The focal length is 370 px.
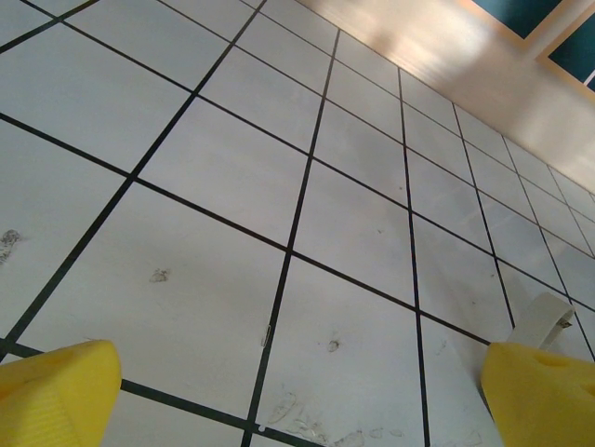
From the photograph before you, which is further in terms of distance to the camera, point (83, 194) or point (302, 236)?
point (302, 236)

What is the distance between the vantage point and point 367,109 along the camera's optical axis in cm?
39.5

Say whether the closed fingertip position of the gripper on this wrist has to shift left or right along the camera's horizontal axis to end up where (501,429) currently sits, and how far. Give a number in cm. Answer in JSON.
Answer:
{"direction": "right", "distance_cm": 4.8}

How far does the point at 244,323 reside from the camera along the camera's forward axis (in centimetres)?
18.5

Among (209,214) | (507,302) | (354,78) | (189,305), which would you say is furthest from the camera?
(354,78)

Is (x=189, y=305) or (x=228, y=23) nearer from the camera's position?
(x=189, y=305)

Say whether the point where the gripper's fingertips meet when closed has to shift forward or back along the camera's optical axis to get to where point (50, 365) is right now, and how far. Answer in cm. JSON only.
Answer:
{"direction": "back", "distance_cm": 1.7}

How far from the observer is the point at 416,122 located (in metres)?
0.437

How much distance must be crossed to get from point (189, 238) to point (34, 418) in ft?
0.445

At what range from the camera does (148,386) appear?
149 mm

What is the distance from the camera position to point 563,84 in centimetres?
51.0

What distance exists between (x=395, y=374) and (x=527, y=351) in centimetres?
14.0

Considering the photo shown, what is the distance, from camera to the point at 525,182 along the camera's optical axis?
19.60 inches

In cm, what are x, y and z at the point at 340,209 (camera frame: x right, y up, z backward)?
(3.3, 1.2, -27.4)

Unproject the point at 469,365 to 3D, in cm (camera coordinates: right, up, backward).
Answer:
(11.5, -9.3, -24.3)

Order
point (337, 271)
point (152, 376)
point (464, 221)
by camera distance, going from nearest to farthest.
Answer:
1. point (152, 376)
2. point (337, 271)
3. point (464, 221)

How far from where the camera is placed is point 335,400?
0.183 meters

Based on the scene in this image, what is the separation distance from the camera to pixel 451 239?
323mm

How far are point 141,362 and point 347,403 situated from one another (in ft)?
0.334

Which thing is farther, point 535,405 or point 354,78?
point 354,78

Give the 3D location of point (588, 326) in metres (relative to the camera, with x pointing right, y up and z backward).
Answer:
(0.280, -0.097, -0.349)

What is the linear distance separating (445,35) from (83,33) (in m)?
0.438

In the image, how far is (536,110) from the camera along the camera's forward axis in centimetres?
54.1

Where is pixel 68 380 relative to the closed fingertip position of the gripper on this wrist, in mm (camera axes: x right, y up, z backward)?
(-48, 2, 19)

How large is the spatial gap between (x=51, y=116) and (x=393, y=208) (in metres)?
0.247

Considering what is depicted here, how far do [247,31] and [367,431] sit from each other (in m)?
0.364

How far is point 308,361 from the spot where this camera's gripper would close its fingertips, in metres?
0.102
